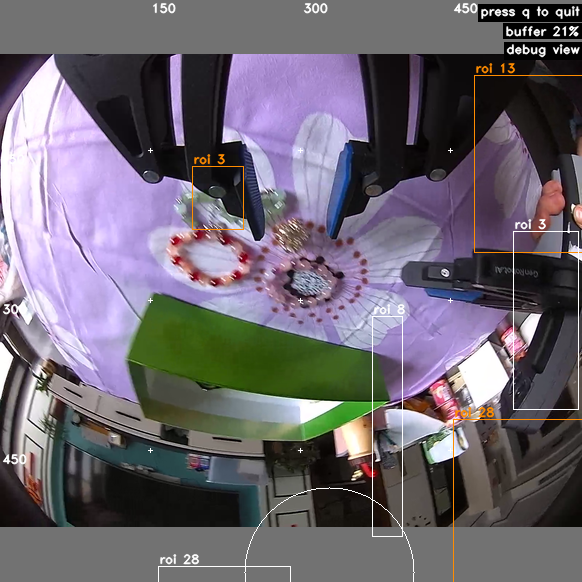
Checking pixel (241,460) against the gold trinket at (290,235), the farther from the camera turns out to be pixel (241,460).
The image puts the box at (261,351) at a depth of 20cm.
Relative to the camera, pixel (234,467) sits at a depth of 128cm.
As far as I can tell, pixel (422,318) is 24cm from the camera.
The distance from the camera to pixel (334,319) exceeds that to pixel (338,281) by 3cm.
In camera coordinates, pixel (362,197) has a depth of 9cm.
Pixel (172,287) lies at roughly 18cm from the camera.
